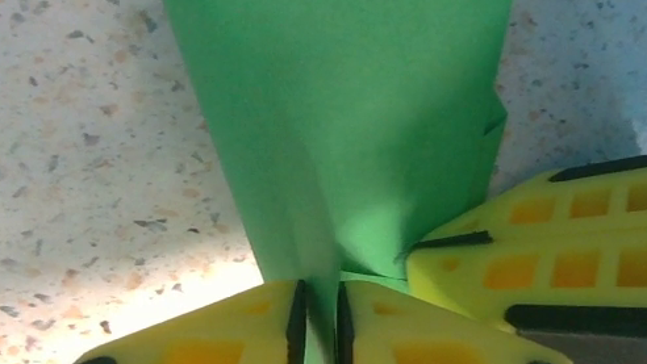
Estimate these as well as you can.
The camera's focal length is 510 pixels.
Prompt: In gripper terms, how much left/right and up/down until the tool tip points at the paper located at x=341, y=40? (in centimetres) Return JSON. Use signs: + is right and down.
Response: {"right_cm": 0.4, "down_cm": -3.7}

Prompt: What is the depth gap between the gripper fingertips and the paper located at x=341, y=40, along the approach direction only? (in centimetres) Return JSON.
Response: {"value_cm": 3.9}

